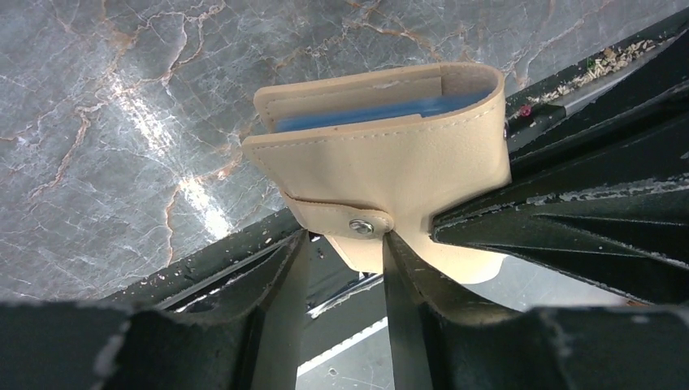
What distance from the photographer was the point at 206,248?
25.7 centimetres

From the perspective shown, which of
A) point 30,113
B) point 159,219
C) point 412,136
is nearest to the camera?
point 412,136

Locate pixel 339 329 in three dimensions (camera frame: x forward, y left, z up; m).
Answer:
(0.320, 0.010, -0.121)

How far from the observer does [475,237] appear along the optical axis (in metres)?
0.13

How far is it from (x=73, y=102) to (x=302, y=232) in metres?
0.16

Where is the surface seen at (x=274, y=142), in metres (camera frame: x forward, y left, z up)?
(0.104, 0.022, 0.016)

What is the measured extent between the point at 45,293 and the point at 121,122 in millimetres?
128

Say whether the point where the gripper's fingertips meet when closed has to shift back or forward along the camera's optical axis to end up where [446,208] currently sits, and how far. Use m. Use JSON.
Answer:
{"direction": "back", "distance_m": 0.025}

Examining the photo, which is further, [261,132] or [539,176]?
[261,132]

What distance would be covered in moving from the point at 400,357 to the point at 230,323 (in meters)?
0.06

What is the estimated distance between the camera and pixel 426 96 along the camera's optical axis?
9.9 centimetres

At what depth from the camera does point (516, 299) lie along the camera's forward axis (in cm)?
39.4

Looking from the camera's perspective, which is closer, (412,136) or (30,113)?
(412,136)

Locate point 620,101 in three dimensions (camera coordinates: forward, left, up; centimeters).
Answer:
(9.4, -7.3, 2.6)

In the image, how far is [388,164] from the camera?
104 mm

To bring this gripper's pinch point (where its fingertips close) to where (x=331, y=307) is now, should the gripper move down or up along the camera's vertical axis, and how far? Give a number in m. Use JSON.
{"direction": "down", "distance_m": 0.078}

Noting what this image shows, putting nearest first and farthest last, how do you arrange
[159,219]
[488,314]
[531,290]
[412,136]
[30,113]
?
[488,314] → [412,136] → [30,113] → [159,219] → [531,290]

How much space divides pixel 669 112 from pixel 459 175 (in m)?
0.05

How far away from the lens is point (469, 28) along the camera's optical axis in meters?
0.25

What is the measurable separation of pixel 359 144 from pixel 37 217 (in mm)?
222

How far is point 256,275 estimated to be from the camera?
96 millimetres

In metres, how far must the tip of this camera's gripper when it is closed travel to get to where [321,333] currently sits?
0.20

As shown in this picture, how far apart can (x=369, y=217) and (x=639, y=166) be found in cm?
7.6

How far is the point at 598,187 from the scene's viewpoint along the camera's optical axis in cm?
9.1

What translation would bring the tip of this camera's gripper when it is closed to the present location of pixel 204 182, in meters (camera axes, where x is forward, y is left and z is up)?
(0.085, 0.095, 0.028)

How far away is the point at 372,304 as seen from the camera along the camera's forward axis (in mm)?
321

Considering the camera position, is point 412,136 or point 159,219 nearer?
point 412,136
